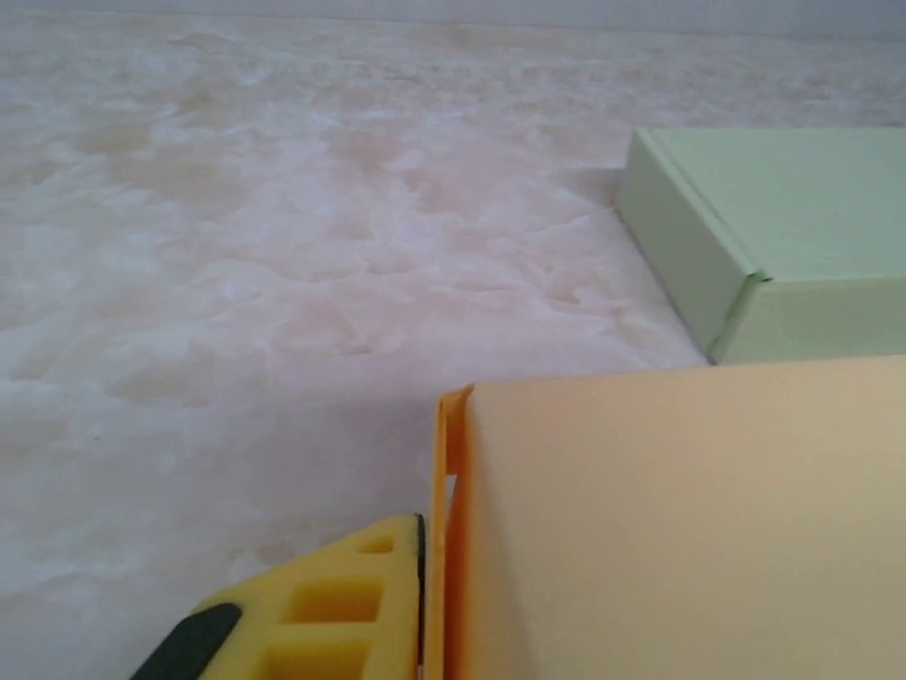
The paper box seen at 602,503, as compared with the pale green box seen at 769,233, is found further to the left in the image.
the depth move for the pale green box seen at 769,233 to reach the paper box seen at 602,503, relative to the camera, is closer
Sliding the pale green box seen at 769,233 over to the paper box seen at 602,503 would move it in the image in this vertical direction: down.
